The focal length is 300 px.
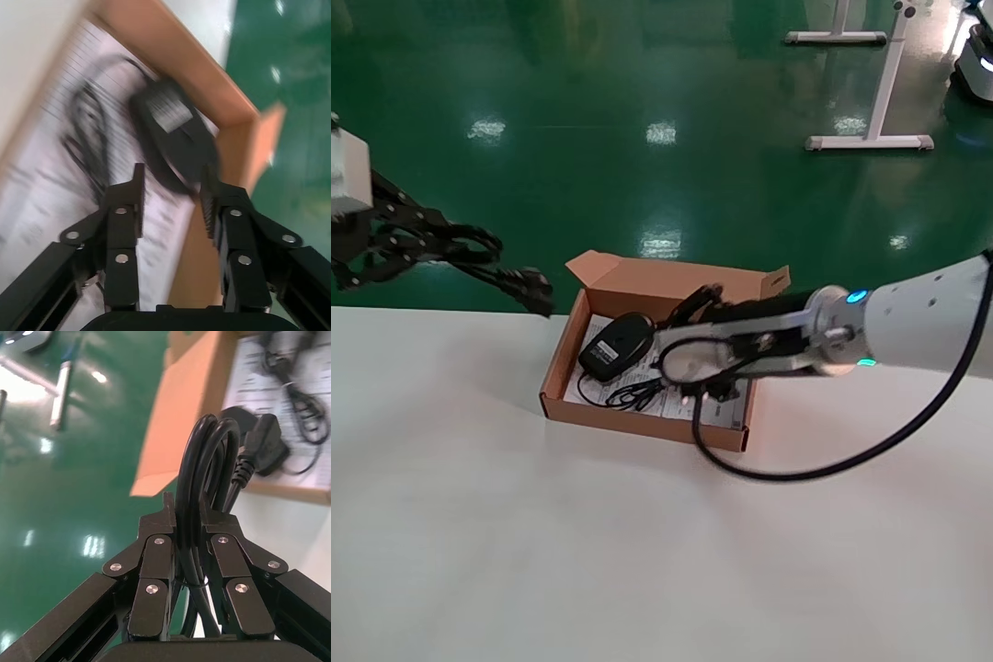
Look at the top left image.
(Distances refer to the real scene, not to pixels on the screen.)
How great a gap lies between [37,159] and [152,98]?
91mm

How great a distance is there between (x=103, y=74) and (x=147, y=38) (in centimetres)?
4.0

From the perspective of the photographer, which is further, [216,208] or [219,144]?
[219,144]

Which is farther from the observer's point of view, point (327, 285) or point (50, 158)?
point (50, 158)

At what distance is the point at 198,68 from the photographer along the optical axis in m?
0.231

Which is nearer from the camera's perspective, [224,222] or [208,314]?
[208,314]

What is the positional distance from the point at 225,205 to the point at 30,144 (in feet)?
0.406

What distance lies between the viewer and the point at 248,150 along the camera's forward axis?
26.1 centimetres

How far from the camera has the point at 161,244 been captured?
22.8cm

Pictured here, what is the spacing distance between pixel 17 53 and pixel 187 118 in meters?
0.124

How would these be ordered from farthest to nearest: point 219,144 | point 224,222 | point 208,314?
point 219,144 > point 224,222 > point 208,314

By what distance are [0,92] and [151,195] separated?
0.398 ft

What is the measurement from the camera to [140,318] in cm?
6.3

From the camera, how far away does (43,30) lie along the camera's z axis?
189 millimetres

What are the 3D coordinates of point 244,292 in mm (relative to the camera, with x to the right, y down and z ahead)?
(19, 31, 74)

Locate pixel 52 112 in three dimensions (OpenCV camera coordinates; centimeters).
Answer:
(-7.0, -3.3, 18.6)

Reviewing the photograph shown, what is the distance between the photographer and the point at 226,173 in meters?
0.262

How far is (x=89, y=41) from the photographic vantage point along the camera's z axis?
0.206 meters

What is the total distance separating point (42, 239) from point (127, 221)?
0.098 meters

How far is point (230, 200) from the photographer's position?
0.115 metres

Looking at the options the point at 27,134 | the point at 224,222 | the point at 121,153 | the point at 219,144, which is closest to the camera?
the point at 224,222

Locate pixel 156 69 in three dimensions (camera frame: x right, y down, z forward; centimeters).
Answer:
(-0.8, -7.6, 23.9)

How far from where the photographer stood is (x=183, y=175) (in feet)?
0.744
